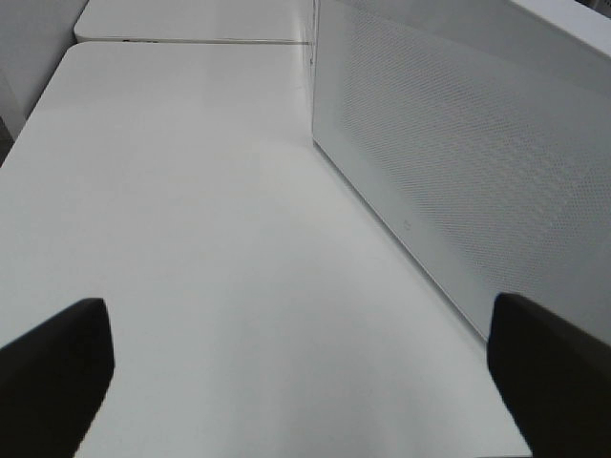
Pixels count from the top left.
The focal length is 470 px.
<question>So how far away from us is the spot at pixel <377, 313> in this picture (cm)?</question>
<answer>41.0</answer>
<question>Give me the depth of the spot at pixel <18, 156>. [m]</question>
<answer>0.534</answer>
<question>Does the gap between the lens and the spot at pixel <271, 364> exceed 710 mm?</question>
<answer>Nope.</answer>
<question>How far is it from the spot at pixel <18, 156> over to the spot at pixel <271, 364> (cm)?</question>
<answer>38.0</answer>
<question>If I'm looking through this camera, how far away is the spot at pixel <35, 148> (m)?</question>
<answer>0.543</answer>
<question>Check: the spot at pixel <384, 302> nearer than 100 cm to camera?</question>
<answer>Yep.</answer>
